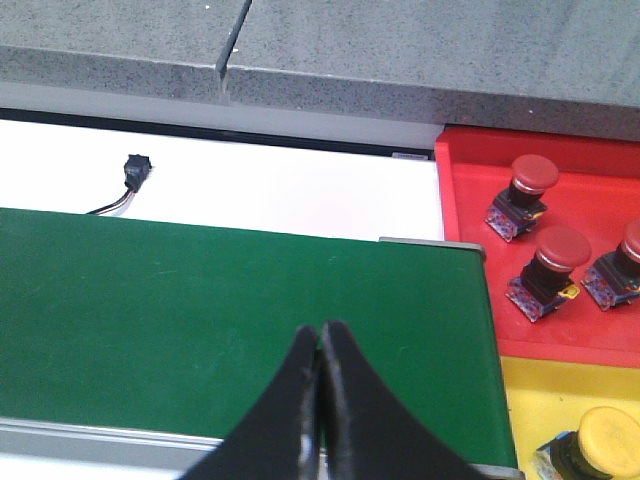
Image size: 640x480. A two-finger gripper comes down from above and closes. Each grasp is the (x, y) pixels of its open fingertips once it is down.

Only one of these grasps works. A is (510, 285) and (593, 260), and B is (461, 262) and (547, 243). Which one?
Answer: A

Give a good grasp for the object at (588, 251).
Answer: [[504, 266], [595, 272]]

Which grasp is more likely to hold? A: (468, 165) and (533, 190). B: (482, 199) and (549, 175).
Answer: B

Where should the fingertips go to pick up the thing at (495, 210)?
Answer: [[490, 180], [558, 208]]

